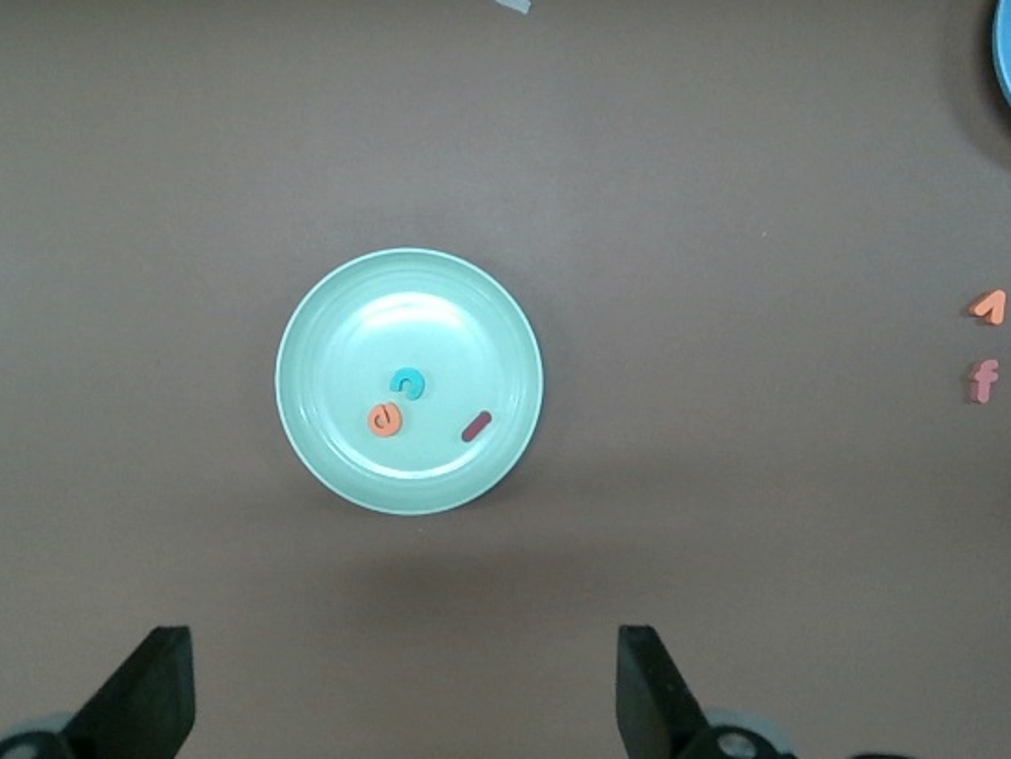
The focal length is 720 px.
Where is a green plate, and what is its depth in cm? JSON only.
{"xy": [410, 307], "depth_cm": 54.5}
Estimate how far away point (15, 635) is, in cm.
57.3
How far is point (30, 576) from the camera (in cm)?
57.0
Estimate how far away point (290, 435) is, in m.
0.53
